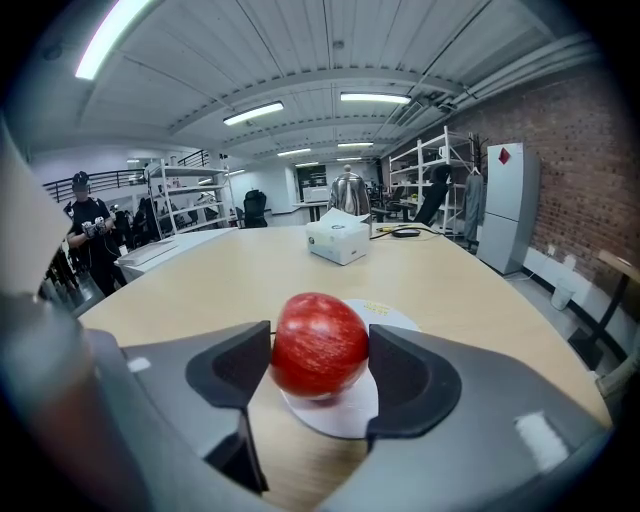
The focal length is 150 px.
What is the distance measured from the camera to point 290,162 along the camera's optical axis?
4827 millimetres

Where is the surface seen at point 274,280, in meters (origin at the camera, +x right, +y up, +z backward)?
(-0.091, -0.059, -0.290)

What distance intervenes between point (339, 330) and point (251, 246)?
1.663 ft

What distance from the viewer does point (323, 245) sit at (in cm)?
34.4

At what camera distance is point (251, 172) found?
4.860 meters

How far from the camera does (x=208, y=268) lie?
0.368 meters

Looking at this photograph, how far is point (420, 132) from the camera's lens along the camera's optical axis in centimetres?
292.4

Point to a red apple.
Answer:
(320, 345)

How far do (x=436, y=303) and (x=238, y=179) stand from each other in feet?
21.052

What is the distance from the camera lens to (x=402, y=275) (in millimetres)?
261

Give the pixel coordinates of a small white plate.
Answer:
(329, 418)

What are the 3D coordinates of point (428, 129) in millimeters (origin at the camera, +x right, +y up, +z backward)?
(2674, 2998, -2630)

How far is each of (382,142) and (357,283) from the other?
590.1 centimetres

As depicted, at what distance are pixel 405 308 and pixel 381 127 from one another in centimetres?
519.9

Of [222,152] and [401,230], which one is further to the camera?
[222,152]

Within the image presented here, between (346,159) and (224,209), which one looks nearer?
(224,209)

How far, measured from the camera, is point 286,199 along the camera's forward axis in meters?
5.072

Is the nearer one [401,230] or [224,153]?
[401,230]

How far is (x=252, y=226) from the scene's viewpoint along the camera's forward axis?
2.599 meters
